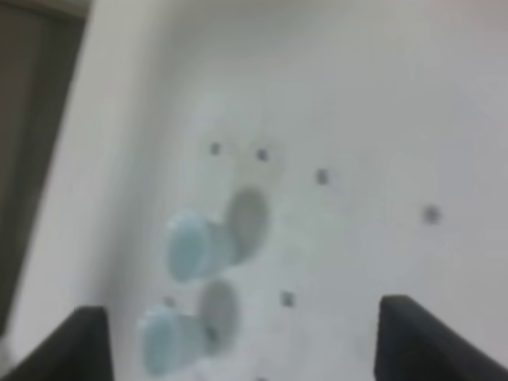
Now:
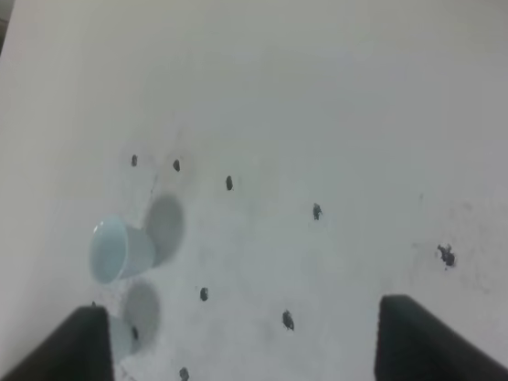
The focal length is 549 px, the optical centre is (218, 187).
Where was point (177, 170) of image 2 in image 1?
[263, 160]
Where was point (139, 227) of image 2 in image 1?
[219, 220]
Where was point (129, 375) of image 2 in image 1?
[204, 378]
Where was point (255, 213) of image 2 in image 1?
[351, 212]
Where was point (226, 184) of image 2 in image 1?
[316, 176]
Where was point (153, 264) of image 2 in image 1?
[233, 261]
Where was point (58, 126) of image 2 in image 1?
[139, 110]
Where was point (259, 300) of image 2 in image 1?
[353, 312]
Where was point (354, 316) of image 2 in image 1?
[475, 344]
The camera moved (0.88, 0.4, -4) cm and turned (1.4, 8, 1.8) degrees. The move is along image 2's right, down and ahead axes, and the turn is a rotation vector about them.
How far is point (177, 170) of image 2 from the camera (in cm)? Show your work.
Same point in image 1: (263, 160)
Lens distortion: small
Without the rotation = (263, 160) rotated by (-1.4, -8, -1.8) degrees = (186, 173)
Shift in x = 186 - 177 = 9 px, too small to triangulate
Depth by eye: about 46.9 cm
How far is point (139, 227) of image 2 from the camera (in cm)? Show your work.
Same point in image 1: (219, 220)
Lens distortion: small
Without the rotation = (219, 220) rotated by (-1.4, -8, -1.8) degrees = (143, 235)
Shift in y = 235 - 227 = 8 px, too small to triangulate
Depth by eye: about 49.4 cm
